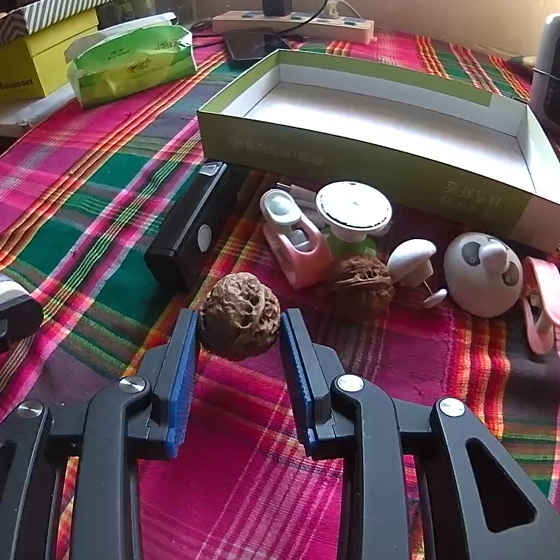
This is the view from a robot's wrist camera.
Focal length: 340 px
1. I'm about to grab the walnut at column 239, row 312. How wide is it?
Something like 2.6 cm.
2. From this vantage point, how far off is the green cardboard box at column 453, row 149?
The camera is 21.5 cm from the green cardboard box at column 453, row 149.
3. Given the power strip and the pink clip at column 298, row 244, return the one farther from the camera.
That's the power strip.
